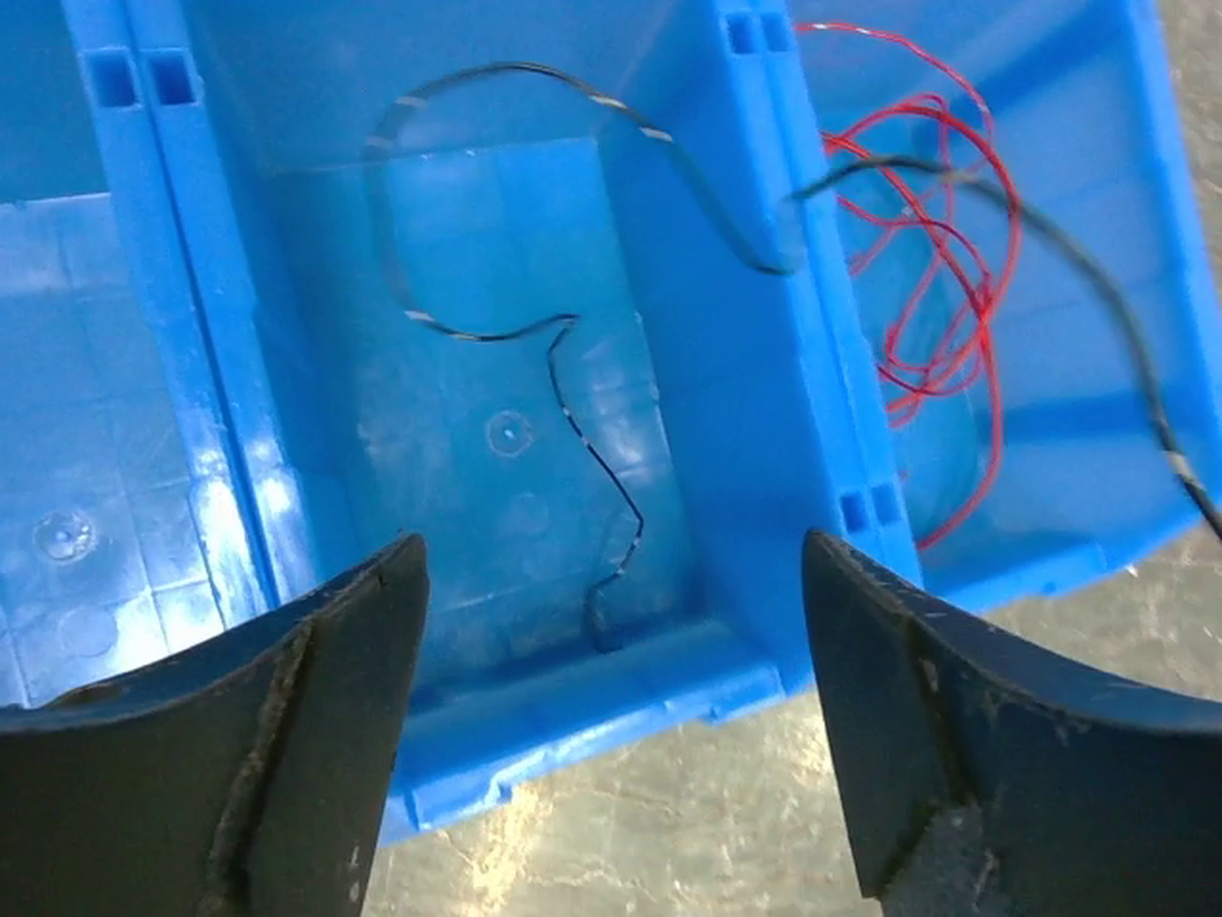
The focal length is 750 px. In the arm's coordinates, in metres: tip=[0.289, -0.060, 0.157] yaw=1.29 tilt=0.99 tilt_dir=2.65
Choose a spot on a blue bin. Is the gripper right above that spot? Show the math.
Blue bin: pixel (732, 402)
Spot straight below the gripper: (504, 544)
Offset right in the picture ≈ 0.066 m
Offset up in the picture ≈ 0.047 m
Picture right, in the arm's axes = (cos(yaw), sin(yaw)) = (cos(1.29), sin(1.29)) = (0.277, 0.961)
Picture up, in the arm's axes = (-sin(yaw), cos(yaw)) = (-0.961, 0.277)
Move = offset right × picture right + offset up × picture up = 0.066 × (0.277, 0.961) + 0.047 × (-0.961, 0.277) = (-0.027, 0.076) m
New position = tip + move = (0.289, -0.060) + (-0.027, 0.076) = (0.262, 0.016) m
Length of the move = √((-0.027)² + 0.076²) = 0.081 m
Lined up (within 0.02 m)? 0.081 ≥ 0.02, so no
